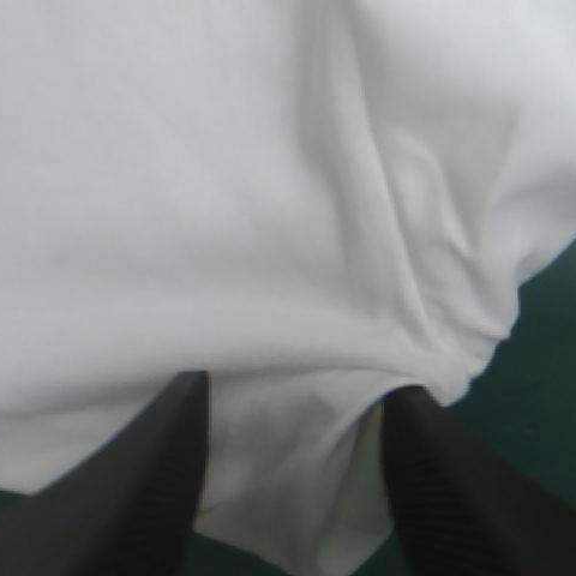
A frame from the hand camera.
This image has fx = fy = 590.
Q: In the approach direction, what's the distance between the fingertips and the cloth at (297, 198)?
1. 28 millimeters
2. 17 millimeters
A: 1
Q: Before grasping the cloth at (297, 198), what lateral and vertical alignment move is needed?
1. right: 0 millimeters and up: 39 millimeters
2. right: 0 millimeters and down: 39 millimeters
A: 1
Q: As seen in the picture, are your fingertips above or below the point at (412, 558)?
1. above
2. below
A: 1
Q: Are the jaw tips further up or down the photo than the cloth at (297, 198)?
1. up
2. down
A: 2
